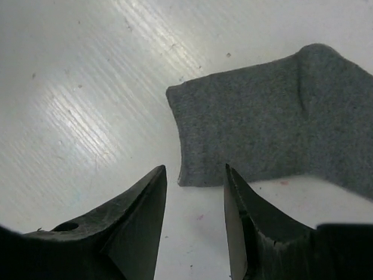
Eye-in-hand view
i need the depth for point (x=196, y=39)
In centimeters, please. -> Approximately 21.7 cm.
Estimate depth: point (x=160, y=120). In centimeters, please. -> Maybe 22.0 cm.
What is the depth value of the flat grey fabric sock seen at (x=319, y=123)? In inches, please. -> The flat grey fabric sock seen at (x=319, y=123) sits about 8.6 in away.
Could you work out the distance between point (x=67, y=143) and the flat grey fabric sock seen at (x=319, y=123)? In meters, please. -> Estimated: 0.189 m.
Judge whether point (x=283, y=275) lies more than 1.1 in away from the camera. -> yes
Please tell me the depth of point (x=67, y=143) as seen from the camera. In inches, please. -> Roughly 8.8 in from the viewpoint.
